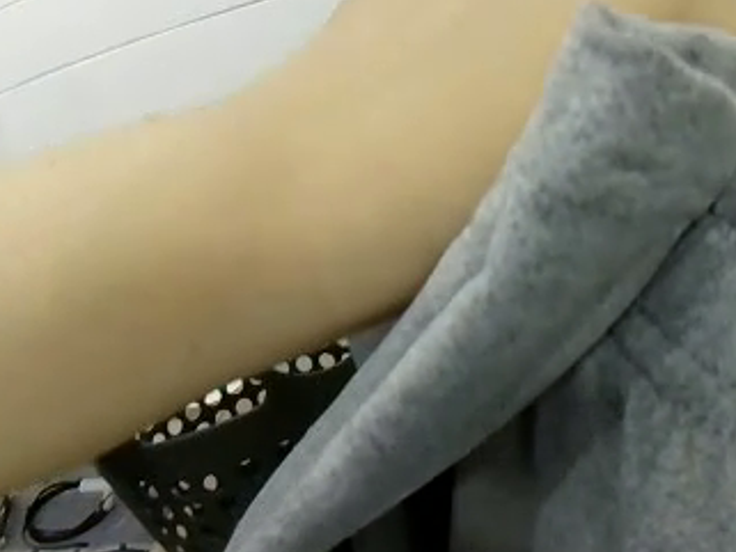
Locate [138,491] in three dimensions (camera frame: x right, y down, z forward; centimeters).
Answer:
(-14.1, 13.1, 48.4)

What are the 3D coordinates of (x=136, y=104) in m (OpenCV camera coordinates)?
(-0.530, -0.388, 1.811)

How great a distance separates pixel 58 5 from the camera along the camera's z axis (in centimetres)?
174.3

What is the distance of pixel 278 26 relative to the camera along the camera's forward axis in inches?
66.57

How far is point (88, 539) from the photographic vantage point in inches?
80.07

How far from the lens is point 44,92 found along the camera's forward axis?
184.3cm

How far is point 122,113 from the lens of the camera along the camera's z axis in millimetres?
1827

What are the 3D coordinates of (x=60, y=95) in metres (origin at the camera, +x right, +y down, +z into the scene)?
(-0.729, -0.423, 1.837)

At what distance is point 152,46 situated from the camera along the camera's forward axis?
175.0 cm

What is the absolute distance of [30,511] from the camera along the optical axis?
2.162m

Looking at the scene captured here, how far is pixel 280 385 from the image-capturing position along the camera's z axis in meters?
0.471

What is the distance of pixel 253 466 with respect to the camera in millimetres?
477
